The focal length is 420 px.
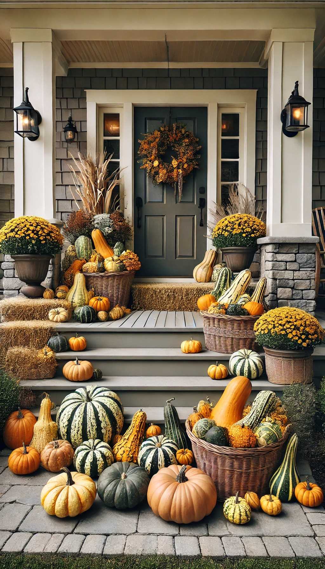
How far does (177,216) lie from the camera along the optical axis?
210 inches

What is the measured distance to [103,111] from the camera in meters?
5.31

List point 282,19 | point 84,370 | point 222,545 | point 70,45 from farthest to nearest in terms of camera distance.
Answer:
point 70,45 → point 282,19 → point 84,370 → point 222,545

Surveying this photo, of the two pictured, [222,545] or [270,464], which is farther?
[270,464]

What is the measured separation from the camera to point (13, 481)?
2.46 m

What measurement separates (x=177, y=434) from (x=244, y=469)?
48 centimetres

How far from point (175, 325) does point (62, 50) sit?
341cm

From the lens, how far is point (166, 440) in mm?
2514

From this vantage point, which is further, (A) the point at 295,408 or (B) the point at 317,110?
(B) the point at 317,110

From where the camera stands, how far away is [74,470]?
8.54 feet

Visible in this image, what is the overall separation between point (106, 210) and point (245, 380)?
305cm

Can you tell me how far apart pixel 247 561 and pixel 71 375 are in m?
1.76

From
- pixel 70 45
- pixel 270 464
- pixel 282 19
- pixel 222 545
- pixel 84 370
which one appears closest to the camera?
pixel 222 545

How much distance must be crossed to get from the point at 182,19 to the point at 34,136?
1796 mm

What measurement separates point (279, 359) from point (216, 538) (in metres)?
1.36

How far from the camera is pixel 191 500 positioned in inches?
80.7

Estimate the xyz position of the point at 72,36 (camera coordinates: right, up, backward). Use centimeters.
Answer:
(-89, 246, -420)

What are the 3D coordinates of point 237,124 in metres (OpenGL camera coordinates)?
(0.94, 2.00, -5.31)

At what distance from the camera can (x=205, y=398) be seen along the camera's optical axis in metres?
3.09

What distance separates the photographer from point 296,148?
3.98 meters

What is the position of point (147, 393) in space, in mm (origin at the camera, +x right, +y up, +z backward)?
(-108, -798, -3100)

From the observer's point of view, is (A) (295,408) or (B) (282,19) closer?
(A) (295,408)

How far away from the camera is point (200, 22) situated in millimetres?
3998
